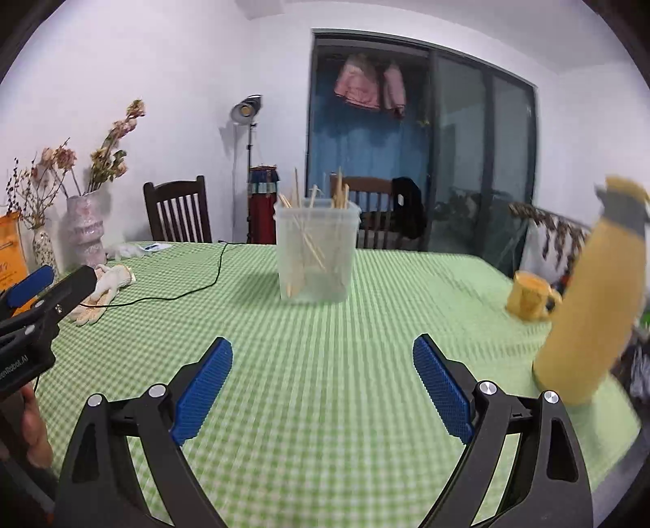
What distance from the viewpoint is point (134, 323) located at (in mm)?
347

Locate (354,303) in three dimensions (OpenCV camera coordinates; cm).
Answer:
(5.8, 6.3, 46.0)

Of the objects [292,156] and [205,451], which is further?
[292,156]

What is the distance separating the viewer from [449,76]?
5.122 ft

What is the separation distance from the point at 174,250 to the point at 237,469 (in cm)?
71.3

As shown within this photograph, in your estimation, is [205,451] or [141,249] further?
[141,249]

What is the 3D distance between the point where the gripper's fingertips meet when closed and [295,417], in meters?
0.159

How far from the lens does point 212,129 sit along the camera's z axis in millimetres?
1422

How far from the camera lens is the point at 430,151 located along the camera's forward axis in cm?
191.9

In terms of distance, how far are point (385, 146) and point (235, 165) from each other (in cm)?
201.1

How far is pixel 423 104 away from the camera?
2332 mm

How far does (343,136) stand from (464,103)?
160.9 cm

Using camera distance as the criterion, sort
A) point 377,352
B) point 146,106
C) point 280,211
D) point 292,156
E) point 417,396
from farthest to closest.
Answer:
point 292,156
point 146,106
point 280,211
point 377,352
point 417,396

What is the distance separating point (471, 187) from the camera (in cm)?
196.4

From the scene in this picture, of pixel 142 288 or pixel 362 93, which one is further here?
pixel 362 93

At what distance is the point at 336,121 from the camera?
2772mm

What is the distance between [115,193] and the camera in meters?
0.707

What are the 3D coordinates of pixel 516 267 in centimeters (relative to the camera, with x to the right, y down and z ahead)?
(208.6, -2.3, 211.6)

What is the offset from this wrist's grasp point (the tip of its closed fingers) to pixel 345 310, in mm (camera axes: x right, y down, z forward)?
(40, 37, 307)

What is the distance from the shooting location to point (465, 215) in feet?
6.828

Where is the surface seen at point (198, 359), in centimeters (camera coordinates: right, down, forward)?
(-16.9, 12.3, 29.6)

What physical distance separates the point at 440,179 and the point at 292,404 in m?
2.283

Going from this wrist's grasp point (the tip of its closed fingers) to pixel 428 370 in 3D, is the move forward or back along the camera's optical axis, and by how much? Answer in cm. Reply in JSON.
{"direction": "back", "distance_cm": 3.6}

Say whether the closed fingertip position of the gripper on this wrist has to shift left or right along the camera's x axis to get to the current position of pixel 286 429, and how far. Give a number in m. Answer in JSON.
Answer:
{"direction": "left", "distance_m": 0.038}

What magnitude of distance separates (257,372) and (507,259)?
2726 millimetres

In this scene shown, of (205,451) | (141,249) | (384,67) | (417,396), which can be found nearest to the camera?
(205,451)

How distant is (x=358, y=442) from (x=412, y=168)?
324.0 centimetres
